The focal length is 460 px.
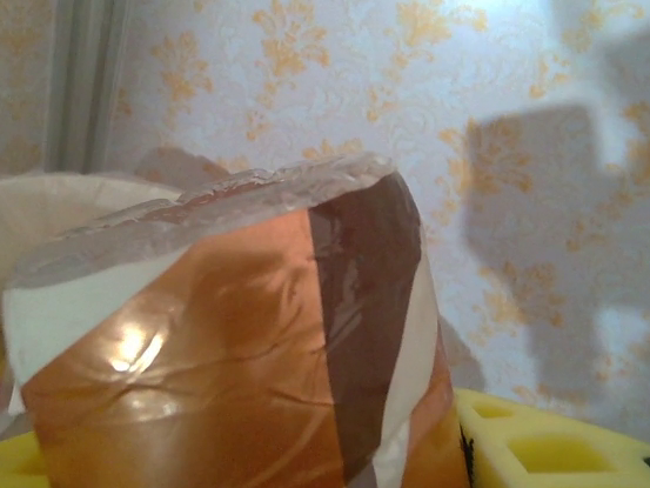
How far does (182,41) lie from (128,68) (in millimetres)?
61

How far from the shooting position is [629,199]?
9.94 inches

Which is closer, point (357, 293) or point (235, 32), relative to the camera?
point (357, 293)

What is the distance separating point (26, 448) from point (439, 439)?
6.2 cm

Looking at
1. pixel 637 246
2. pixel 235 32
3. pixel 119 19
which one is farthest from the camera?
pixel 119 19

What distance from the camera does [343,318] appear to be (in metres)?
0.062

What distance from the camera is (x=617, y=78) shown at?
0.232 metres

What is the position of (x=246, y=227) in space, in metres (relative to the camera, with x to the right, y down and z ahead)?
(-0.010, -0.002, 0.060)

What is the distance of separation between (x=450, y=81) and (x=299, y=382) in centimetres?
24.6

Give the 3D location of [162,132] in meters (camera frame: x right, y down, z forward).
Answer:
(-0.132, -0.091, 0.370)

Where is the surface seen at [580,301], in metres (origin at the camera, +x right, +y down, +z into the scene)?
(0.155, 0.035, 0.287)

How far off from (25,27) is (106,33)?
0.172ft

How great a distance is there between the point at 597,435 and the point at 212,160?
332 millimetres

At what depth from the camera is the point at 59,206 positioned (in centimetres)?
27.4

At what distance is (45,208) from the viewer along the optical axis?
26.9 centimetres

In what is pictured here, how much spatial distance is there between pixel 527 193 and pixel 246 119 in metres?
0.194

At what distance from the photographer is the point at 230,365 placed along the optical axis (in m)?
0.056

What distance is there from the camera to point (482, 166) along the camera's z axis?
0.911 feet

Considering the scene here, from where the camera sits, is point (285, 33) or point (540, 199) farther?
point (285, 33)

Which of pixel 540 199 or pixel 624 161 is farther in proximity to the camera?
pixel 540 199

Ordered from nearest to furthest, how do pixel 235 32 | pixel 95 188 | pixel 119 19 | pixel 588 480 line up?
pixel 588 480 → pixel 95 188 → pixel 235 32 → pixel 119 19

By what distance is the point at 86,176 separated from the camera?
279mm

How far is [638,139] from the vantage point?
0.785 ft
